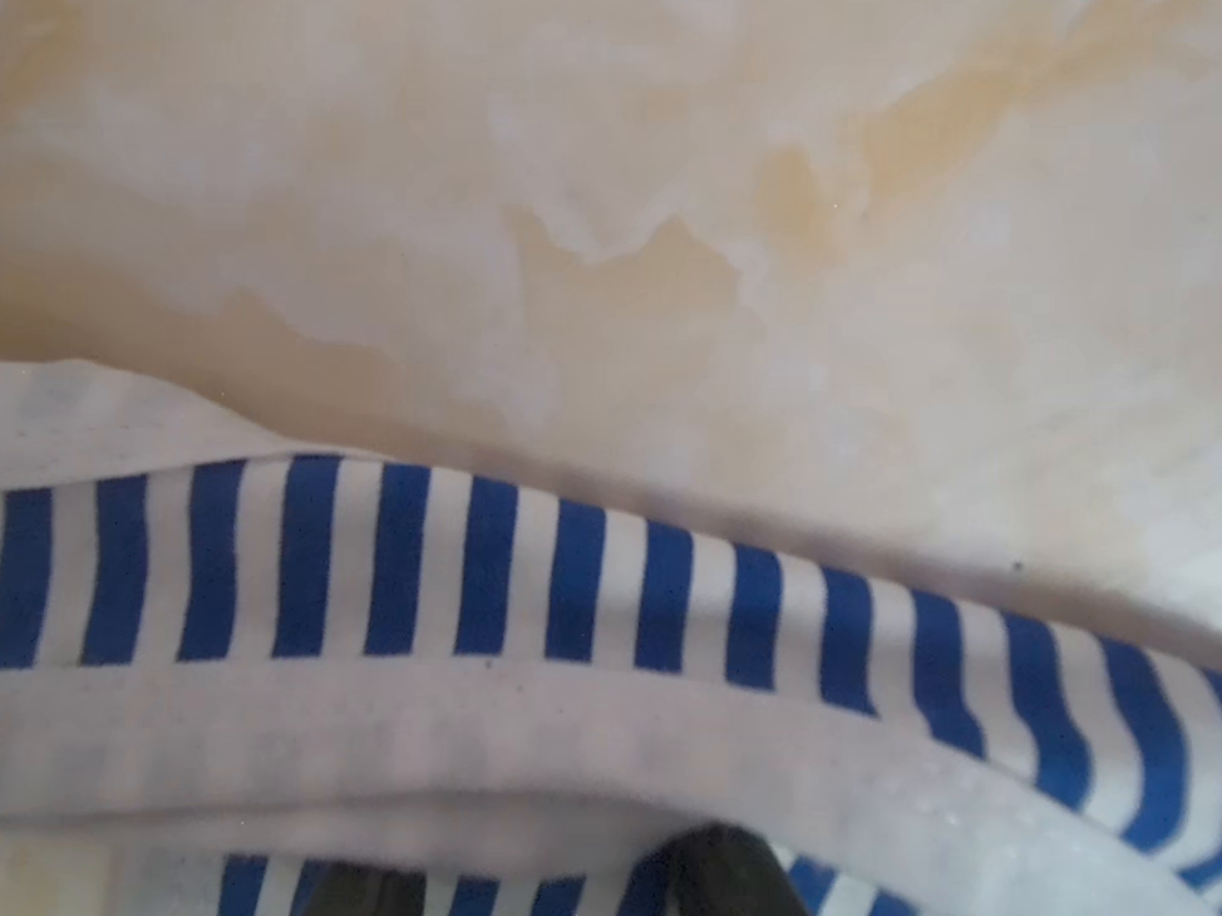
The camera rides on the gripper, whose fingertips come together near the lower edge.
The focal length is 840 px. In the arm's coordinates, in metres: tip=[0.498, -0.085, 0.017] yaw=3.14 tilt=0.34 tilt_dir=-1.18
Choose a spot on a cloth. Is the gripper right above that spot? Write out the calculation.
Cloth: at (1183, 909)
Spot straight below the gripper: (526, 858)
Offset right in the image ≈ 0.068 m
Offset up in the image ≈ 0.000 m
Image right, in the arm's axes = (cos(yaw), sin(yaw)) = (cos(3.14), sin(3.14)) = (-1.000, 0.002)
Image up, in the arm's axes = (-sin(yaw), cos(yaw)) = (-0.002, -1.000)
Move = offset right × image right + offset up × image up = 0.068 × (-1.000, 0.002) + 0.000 × (-0.002, -1.000) = (-0.068, 0.000) m
New position = tip + move = (0.498, -0.085) + (-0.068, 0.000) = (0.430, -0.085) m
Distance to move = √((-0.068)² + 0.000²) = 0.068 m
Lined up (within 0.02 m)? 0.068 ≥ 0.02, so no
